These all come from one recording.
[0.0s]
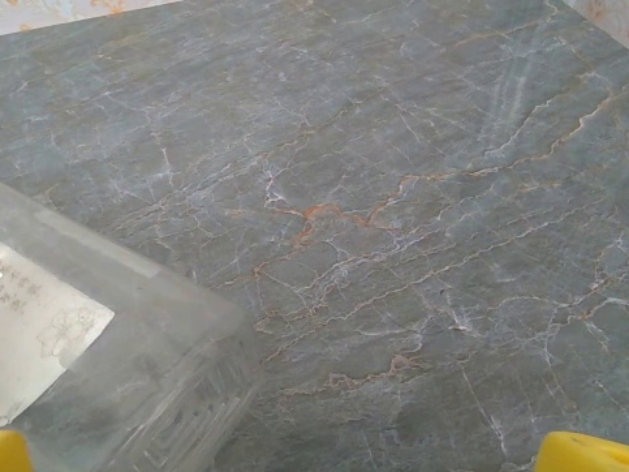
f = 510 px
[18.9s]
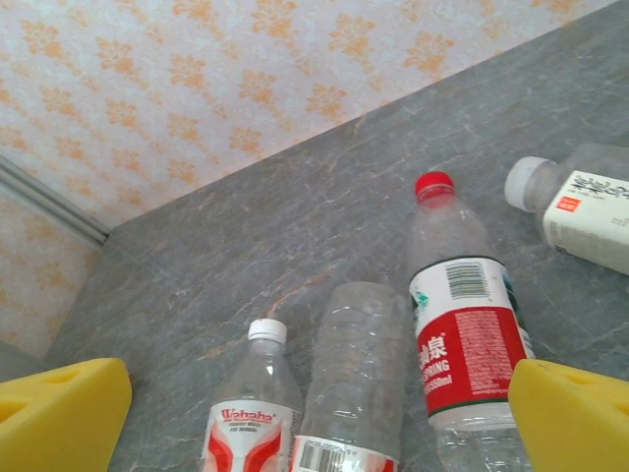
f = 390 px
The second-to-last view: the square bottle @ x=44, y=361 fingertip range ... 74 mm
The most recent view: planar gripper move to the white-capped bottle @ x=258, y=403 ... left: 43 mm, down: 151 mm
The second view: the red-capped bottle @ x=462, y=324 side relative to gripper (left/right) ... right
